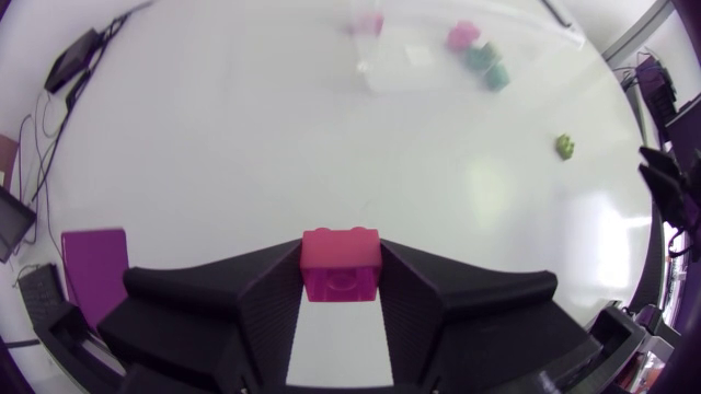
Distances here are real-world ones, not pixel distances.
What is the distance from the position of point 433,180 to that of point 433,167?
1.5 cm

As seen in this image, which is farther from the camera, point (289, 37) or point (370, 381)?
point (289, 37)

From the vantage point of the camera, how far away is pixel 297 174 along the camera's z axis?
0.279 m

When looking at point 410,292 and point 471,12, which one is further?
point 471,12

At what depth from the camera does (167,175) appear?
10.80 inches

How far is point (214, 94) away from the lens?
0.996 ft

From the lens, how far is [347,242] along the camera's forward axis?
0.099 metres

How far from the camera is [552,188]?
284 mm

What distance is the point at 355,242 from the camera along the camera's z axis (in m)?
0.099

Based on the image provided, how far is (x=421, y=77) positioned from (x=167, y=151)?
358 mm

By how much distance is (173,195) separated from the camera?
0.268 meters

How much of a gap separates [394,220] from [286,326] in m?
0.212

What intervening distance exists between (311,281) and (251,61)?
0.329 metres

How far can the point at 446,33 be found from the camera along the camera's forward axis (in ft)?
0.623

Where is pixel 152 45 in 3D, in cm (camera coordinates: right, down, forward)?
(-37.2, -26.5, 33.4)

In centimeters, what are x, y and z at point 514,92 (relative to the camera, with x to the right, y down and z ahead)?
(28.9, -14.3, 32.1)
